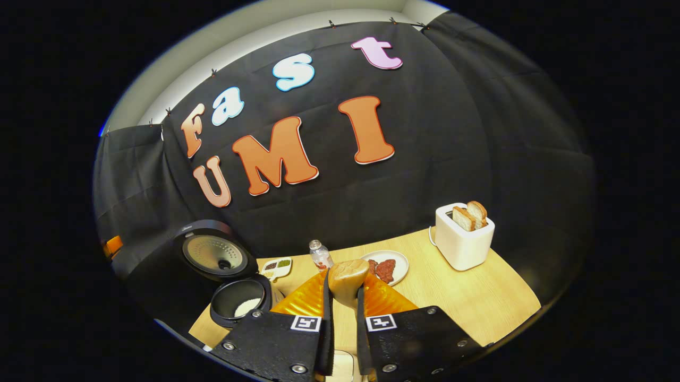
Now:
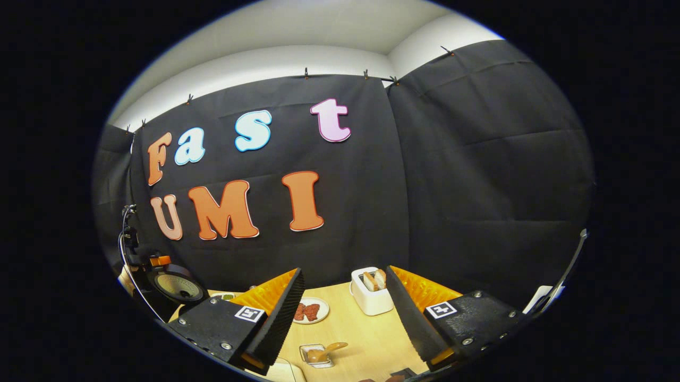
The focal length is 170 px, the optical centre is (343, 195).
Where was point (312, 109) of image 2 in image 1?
[353, 45]
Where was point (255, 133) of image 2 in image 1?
[297, 73]
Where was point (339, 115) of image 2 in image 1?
[384, 49]
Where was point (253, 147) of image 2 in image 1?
[298, 84]
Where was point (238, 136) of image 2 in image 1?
[278, 79]
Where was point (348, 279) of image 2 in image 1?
[428, 223]
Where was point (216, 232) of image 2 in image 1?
[268, 183]
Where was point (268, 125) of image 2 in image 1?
[309, 64]
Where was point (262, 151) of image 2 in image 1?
[309, 85]
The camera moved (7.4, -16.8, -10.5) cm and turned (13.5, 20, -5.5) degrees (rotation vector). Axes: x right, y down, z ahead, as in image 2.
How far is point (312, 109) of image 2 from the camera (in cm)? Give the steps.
In image 1: (353, 45)
Lens distortion: too large to triangulate
Depth by eye ≈ 73.3 cm
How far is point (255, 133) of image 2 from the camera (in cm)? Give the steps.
In image 1: (297, 73)
Lens distortion: too large to triangulate
Depth by eye ≈ 67.5 cm
